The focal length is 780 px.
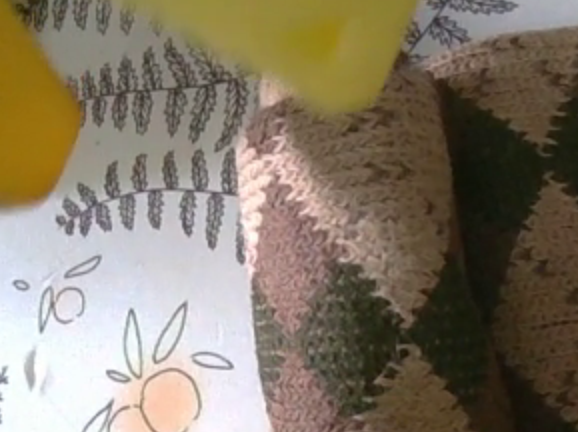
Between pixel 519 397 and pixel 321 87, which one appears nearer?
pixel 321 87

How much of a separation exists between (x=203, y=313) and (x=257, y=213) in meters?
0.035

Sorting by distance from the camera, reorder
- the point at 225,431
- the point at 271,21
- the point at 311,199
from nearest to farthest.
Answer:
the point at 271,21 → the point at 311,199 → the point at 225,431

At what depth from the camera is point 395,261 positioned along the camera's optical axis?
84 mm

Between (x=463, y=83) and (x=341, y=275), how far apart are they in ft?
0.119

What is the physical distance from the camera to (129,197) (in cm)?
13.3

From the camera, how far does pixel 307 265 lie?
0.286ft

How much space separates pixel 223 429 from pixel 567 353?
54 millimetres

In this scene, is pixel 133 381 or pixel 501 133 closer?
pixel 501 133

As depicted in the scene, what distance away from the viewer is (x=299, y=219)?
3.49 inches

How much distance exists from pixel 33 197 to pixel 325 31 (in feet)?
0.165

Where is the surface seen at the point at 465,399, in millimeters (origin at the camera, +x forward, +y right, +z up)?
(83, 19, -20)

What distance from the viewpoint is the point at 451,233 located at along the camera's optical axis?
88 mm

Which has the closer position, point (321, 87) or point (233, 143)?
point (321, 87)

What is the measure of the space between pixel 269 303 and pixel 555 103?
0.152 ft

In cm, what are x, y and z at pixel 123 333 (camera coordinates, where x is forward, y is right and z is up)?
(12.8, -2.6, -1.9)

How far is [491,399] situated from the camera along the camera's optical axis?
86 mm

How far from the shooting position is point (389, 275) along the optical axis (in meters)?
0.083

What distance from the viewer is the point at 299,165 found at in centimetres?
9.0

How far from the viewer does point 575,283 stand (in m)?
0.094

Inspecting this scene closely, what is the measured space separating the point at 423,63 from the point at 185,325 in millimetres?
55

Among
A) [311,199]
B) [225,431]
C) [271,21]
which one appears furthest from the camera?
[225,431]

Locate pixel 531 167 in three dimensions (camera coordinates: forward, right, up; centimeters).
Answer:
(9.9, 3.1, 0.6)
